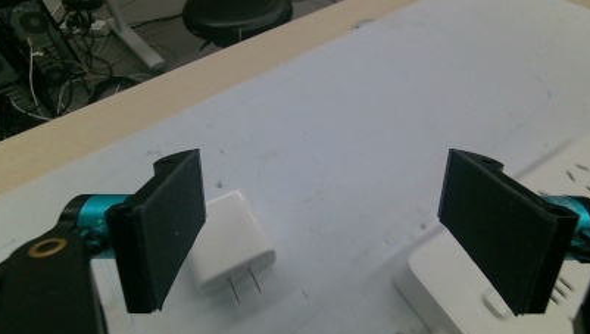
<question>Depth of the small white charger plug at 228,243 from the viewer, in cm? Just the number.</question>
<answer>18.6</answer>
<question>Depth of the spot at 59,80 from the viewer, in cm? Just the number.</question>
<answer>135.6</answer>
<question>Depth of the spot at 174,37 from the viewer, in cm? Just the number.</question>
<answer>177.0</answer>
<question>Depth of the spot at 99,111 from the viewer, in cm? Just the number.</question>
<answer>28.6</answer>
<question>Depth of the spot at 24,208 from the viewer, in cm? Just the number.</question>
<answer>21.5</answer>
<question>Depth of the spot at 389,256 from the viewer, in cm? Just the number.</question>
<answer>20.2</answer>
